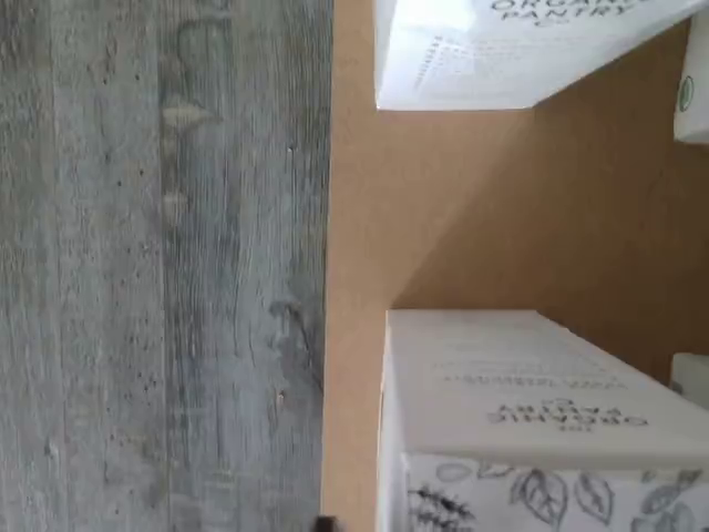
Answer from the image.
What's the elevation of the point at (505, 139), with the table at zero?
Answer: 0.075 meters
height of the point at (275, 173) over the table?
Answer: 0.000 meters
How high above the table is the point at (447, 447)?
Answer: 0.252 meters
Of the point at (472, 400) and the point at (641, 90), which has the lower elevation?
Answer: the point at (641, 90)
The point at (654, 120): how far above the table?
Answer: 0.081 meters
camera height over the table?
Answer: 0.363 meters
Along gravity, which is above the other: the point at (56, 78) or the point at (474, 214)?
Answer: the point at (474, 214)
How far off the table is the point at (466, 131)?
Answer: 0.074 meters
